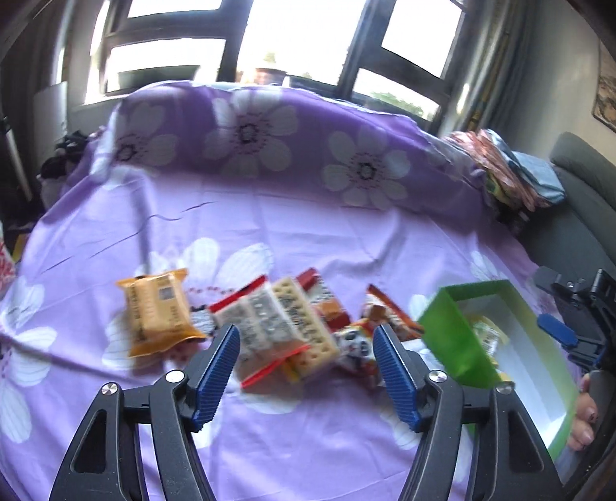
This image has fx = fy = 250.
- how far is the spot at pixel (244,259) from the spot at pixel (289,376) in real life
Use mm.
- I get 165 mm.
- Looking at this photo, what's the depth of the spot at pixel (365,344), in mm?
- I'd say 211 mm.
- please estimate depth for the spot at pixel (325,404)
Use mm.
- Approximately 190 mm.
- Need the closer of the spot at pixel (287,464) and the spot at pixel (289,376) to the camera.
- Looks like the spot at pixel (287,464).
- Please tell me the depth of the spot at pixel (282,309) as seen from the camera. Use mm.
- About 227 mm.
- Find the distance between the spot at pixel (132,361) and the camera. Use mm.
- Depth: 168 mm.
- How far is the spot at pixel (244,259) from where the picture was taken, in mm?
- Estimated at 310 mm.
